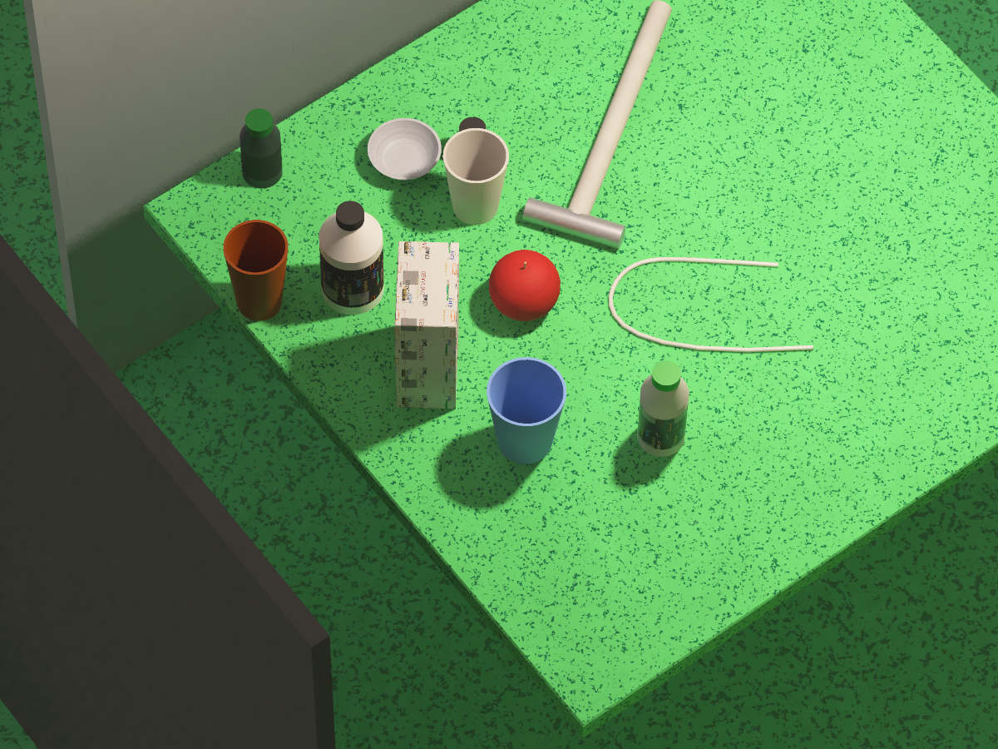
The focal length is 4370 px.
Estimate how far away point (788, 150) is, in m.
4.84
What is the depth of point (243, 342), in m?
5.44
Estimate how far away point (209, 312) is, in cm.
546.1
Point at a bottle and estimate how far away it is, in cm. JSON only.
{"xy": [663, 410], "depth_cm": 456.2}
